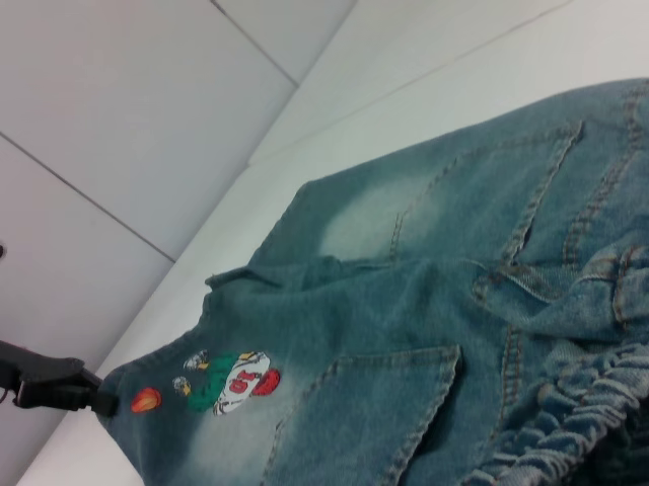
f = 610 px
Taking depth into account, the point at (293, 51) and the tiled floor at (121, 120) are 340 mm apart.
Of the tiled floor at (121, 120) and the point at (630, 252), the one nearer the lens is the point at (630, 252).
The point at (239, 146) sits 1023 mm from the camera.
The estimated depth of the point at (115, 67) from the camera is 908 mm.
Going straight from the point at (140, 108) to the point at (70, 448) covers 487 mm.
The distance from the point at (554, 328) to the point at (630, 252) is 44 mm.
The extra depth of the point at (293, 51) over the point at (554, 328) is 821 mm.
Of the point at (70, 448) and the point at (140, 108), the lower depth value goes to the point at (70, 448).
